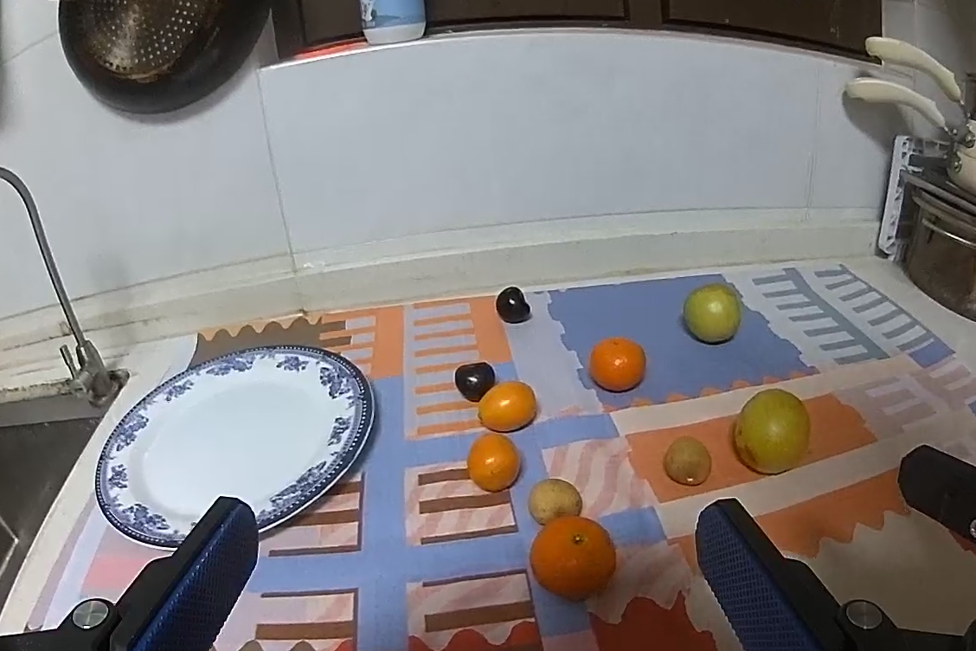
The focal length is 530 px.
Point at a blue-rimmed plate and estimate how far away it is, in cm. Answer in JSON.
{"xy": [345, 447], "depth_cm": 32.3}
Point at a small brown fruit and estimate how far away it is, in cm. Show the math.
Position in the image: (555, 499)
Opposite edges: (527, 507), (578, 492)
Apparent span = √((578 − 527)² + (507 − 492)²) = 53 px
Actual span ≈ 2.8 cm
Depth = focal length × actual span / apparent span = 530 × 2.8 / 53 = 28.0 cm
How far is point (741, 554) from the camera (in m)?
0.085
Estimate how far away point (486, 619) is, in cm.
22.9
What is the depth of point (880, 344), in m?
0.381
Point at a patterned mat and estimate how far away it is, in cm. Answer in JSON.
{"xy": [388, 543], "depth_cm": 27.2}
